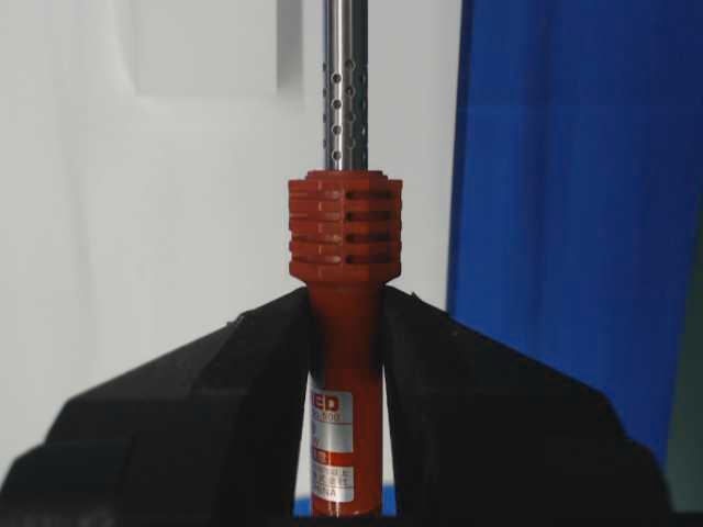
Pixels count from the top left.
- distance from camera to the surface at (615,358): 40 centimetres
- the surface at (241,53) distance from the surface at (699,320): 28 centimetres
- measured depth of the surface at (241,53): 29 centimetres
